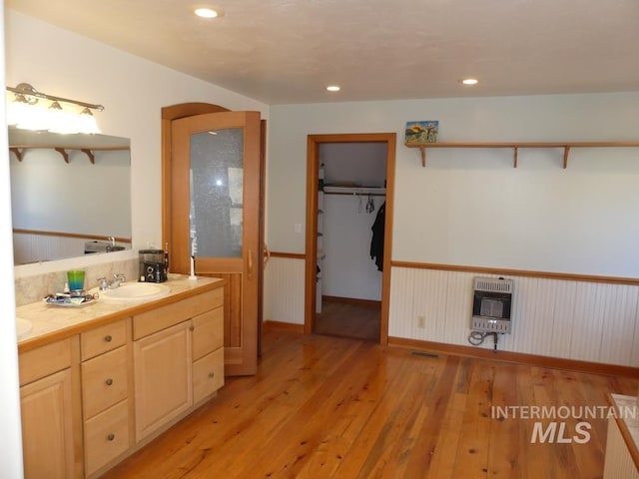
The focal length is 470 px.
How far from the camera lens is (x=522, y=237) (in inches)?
166

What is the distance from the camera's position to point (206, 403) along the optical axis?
3316mm

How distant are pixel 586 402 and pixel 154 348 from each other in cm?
310

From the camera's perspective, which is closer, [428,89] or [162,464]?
[162,464]

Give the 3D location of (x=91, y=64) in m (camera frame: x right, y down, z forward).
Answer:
(-1.39, -1.07, 2.89)

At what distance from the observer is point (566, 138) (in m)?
4.04

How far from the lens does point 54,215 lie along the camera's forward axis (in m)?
2.72

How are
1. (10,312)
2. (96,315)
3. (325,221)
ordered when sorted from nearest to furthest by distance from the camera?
(10,312)
(96,315)
(325,221)

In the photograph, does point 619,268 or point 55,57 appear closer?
point 55,57

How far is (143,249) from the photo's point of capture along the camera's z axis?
10.7 feet

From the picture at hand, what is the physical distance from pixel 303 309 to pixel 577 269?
103 inches

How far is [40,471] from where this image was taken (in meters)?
2.06

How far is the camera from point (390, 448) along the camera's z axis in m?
2.82

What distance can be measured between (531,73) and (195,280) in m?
2.79

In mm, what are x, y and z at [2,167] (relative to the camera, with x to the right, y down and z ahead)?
(-760, -174, 1136)

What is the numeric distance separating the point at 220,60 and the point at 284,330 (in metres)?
2.91

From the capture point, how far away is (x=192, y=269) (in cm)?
339

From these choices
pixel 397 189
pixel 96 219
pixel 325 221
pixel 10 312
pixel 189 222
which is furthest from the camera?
pixel 325 221

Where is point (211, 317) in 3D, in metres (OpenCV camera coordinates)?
(-0.74, 0.54, 3.26)

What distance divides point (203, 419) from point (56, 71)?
7.48 feet

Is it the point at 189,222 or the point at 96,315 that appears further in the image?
the point at 189,222

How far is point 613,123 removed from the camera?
3924 millimetres

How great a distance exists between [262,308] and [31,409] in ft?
8.33
